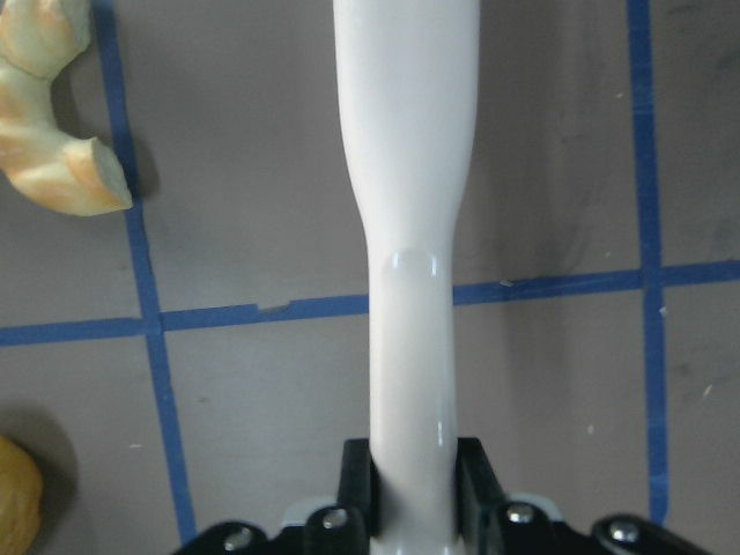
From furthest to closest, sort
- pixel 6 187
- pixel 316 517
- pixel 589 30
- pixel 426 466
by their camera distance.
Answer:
1. pixel 6 187
2. pixel 589 30
3. pixel 426 466
4. pixel 316 517

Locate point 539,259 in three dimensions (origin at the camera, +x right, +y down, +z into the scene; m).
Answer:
(0.079, -0.009, 0.254)

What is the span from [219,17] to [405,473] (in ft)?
0.705

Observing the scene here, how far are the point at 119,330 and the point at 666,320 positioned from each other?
26.8cm

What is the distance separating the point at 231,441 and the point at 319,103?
17.4cm

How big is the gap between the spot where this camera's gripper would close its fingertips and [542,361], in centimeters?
12.4

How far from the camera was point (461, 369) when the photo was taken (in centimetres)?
26.4

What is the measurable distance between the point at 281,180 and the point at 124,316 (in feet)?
0.347

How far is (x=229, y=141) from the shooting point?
25.4 centimetres

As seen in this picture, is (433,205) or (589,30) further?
(589,30)

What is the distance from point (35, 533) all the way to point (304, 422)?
151mm

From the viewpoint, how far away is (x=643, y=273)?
252mm

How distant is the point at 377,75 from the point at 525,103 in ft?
0.396

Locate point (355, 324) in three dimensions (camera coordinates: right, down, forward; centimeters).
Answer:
(-0.8, 2.2, 26.4)

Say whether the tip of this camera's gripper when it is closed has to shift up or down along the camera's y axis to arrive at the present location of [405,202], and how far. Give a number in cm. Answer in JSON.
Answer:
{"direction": "up", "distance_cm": 7.9}

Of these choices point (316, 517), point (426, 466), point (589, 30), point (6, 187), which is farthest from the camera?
point (6, 187)

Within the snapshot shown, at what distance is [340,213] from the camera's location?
10.07 inches

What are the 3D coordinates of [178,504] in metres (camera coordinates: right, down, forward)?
(-0.102, 0.120, 0.284)

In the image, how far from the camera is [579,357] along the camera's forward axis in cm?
26.0

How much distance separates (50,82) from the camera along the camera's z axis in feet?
0.819

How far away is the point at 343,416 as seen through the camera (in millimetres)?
271

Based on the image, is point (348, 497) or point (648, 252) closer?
point (348, 497)

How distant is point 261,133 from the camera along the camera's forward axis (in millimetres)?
252

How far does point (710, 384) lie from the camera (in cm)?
25.8

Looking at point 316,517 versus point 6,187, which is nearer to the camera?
point 316,517

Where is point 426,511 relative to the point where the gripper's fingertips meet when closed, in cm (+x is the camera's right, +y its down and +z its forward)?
(0.2, 0.4, -1.9)

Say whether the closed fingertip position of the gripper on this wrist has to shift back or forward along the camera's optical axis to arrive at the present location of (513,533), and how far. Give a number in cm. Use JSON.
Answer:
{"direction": "back", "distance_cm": 5.3}
